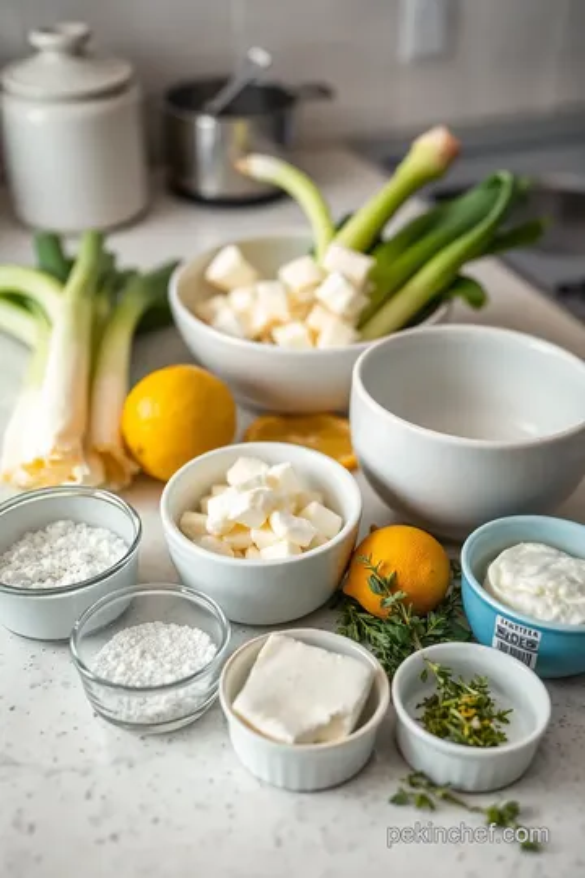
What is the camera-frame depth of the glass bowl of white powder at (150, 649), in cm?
76.6
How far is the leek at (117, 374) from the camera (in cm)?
107.7
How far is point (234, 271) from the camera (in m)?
1.123
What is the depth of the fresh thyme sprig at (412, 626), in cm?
80.1
